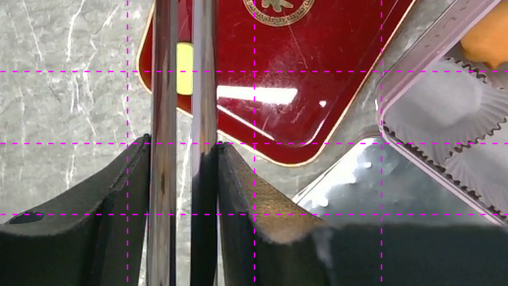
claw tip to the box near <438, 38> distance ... 175 millimetres.
